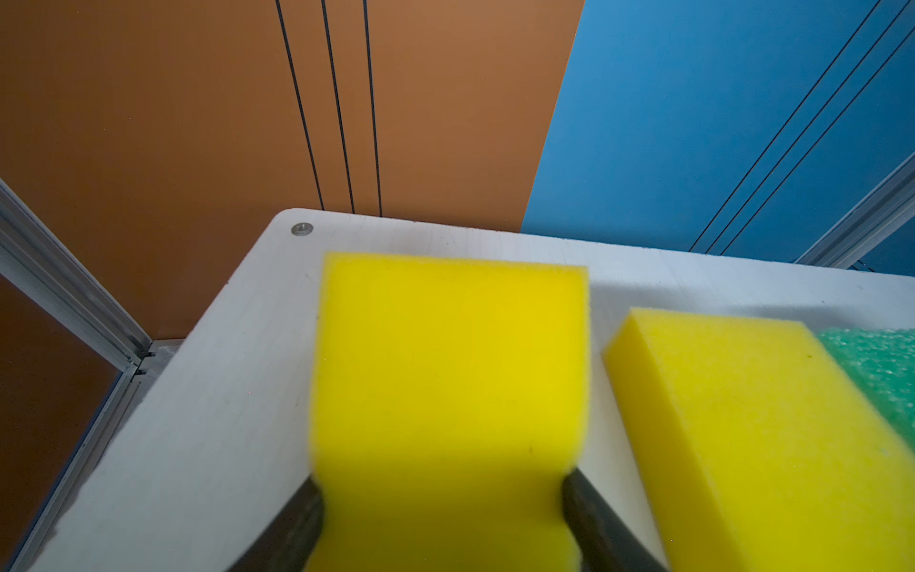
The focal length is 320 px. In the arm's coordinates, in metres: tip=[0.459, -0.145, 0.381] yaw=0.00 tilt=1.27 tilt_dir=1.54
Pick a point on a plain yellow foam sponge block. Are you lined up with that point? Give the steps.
Plain yellow foam sponge block: pixel (777, 467)
Going straight down, the gripper lands at: (438, 486)
Error right in the picture ≈ 0.094 m
Error up in the picture ≈ -0.002 m
Picture right, in the arm's axes = (cos(yaw), sin(yaw)) = (cos(0.00), sin(0.00)) = (1.000, 0.000)
Picture up, in the arm's axes = (-sin(yaw), cos(yaw)) = (0.000, 1.000)
Move = error right · picture right + error up · picture up = 0.094 · (1.000, 0.000) + (-0.002) · (0.000, 1.000) = (0.094, -0.002) m
Goal = tip + move = (0.459, -0.145) + (0.094, -0.002) = (0.553, -0.147) m
Length of the move = √(0.094² + (-0.002)²) = 0.094 m
Lined up (within 0.02 m)? 0.094 ≥ 0.02, so no
